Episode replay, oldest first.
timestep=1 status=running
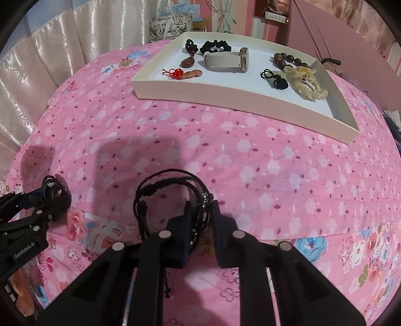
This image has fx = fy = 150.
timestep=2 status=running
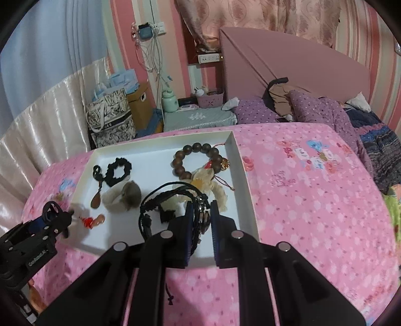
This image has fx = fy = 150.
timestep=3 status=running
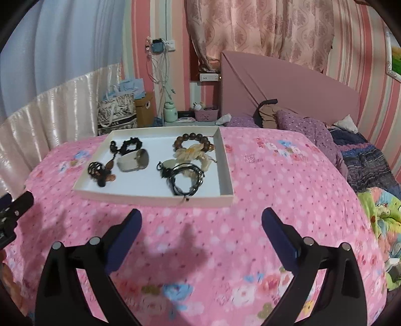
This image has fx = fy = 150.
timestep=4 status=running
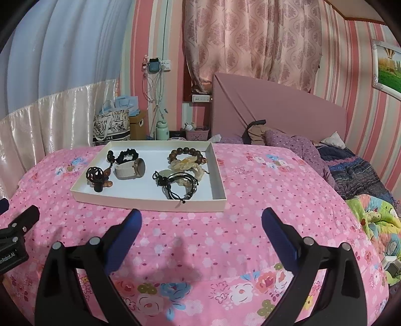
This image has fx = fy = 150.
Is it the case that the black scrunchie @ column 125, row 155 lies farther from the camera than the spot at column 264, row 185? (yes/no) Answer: Yes.
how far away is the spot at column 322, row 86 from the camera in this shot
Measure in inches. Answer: 49.1 in.
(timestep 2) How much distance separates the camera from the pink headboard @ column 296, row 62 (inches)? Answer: 31.5 in.
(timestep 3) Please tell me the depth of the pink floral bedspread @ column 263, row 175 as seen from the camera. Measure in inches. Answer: 12.4 in.
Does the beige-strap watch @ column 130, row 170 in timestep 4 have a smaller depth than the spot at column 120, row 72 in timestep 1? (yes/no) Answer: No.
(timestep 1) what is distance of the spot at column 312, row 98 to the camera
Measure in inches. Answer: 7.6 in.
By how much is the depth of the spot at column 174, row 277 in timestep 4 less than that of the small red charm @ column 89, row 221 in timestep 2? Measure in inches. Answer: 2.0 in.
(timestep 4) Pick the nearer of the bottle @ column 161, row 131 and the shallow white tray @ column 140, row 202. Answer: The shallow white tray.
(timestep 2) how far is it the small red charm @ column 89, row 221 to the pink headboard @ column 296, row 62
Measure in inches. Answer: 54.8 in.
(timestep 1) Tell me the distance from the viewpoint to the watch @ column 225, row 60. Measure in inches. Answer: 7.6 in.
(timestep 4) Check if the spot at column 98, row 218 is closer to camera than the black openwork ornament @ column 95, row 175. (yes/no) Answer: Yes.
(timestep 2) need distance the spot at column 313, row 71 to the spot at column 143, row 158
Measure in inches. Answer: 54.3 in.
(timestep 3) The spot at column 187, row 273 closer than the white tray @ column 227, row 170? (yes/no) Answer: Yes.
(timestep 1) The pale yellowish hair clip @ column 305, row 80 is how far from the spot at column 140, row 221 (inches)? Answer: 11.9 in.
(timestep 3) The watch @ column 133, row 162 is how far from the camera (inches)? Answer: 12.2 in.
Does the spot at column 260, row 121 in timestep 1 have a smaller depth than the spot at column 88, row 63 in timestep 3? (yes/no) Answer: Yes.
